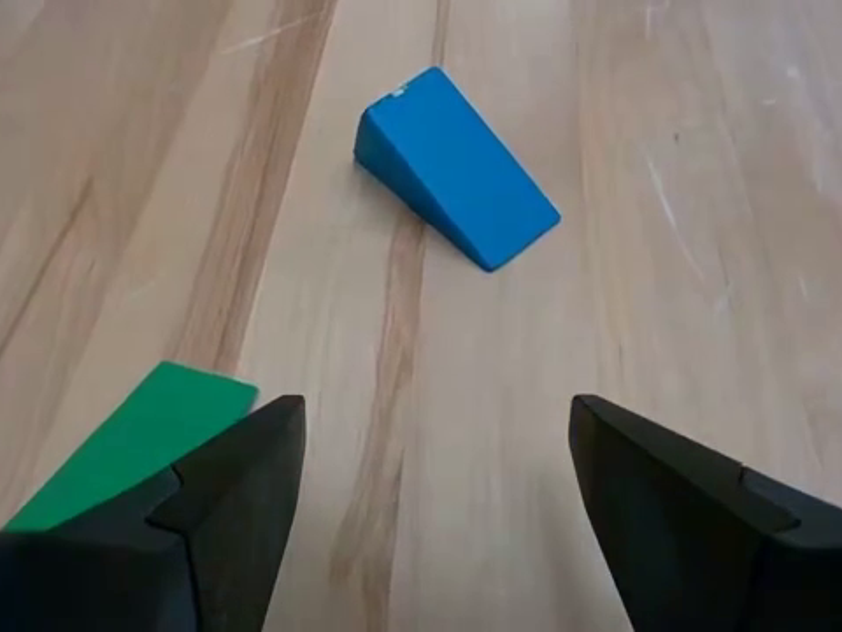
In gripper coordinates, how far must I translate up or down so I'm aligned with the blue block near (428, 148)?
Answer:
You'd move 4.4 cm up.
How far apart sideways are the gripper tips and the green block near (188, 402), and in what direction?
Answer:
Around 6.0 cm to the left.
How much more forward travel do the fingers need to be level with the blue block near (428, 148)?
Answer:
Estimated 6.9 cm.
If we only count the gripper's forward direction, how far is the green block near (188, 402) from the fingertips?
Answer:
3.1 cm.
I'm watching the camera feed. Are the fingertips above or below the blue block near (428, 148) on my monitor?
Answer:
The fingertips appear below the blue block near (428, 148) in the camera image.
